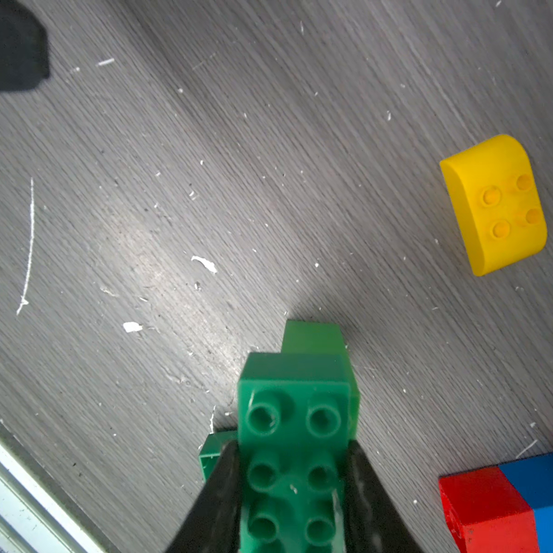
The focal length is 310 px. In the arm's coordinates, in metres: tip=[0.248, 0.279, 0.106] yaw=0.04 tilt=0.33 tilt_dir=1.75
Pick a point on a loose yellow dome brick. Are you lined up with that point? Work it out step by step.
Loose yellow dome brick: at (495, 203)
Spot straight below the gripper: (300, 455)
Gap right in the picture: about 0.090 m
Gap up in the picture: about 0.077 m
Picture right, in the arm's axes = (cos(yaw), sin(yaw)) = (cos(0.04), sin(0.04)) = (0.999, 0.040)
Picture up, in the arm's axes = (-sin(yaw), cos(yaw)) = (-0.040, 0.999)
Move = gap right * picture right + gap up * picture up = 0.090 * (0.999, 0.040) + 0.077 * (-0.040, 0.999) = (0.087, 0.081) m
Target = tip + move = (0.248, 0.279) + (0.087, 0.081) = (0.335, 0.360) m
Distance to move = sqrt(0.087^2 + 0.081^2) = 0.119 m
Lined up (within 0.02 m)? 0.119 >= 0.02, so no
